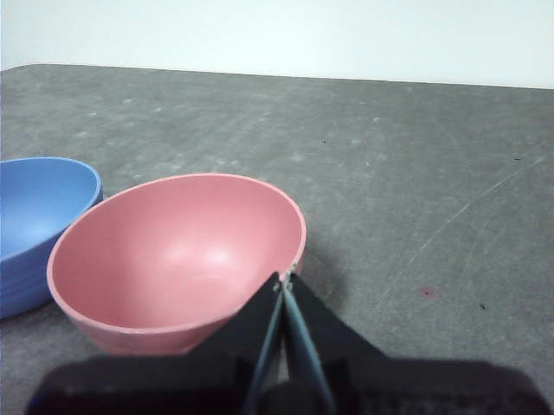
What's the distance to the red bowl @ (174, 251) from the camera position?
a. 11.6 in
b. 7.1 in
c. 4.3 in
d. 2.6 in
a

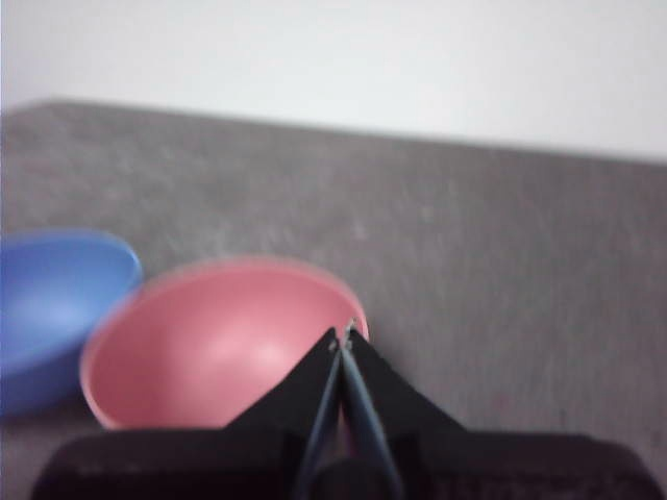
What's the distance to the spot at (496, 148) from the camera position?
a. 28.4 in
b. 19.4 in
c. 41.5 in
a

